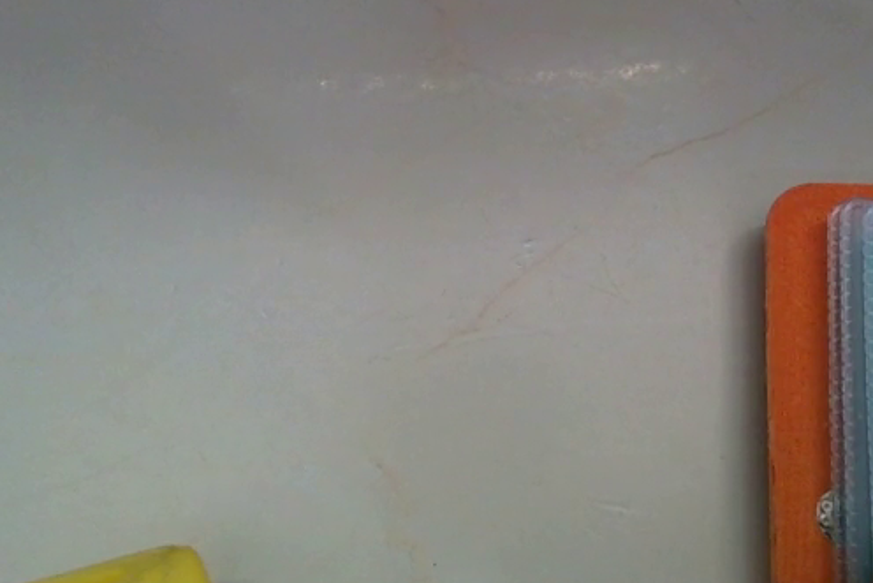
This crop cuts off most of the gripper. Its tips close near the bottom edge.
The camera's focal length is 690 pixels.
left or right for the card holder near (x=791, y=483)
Right.
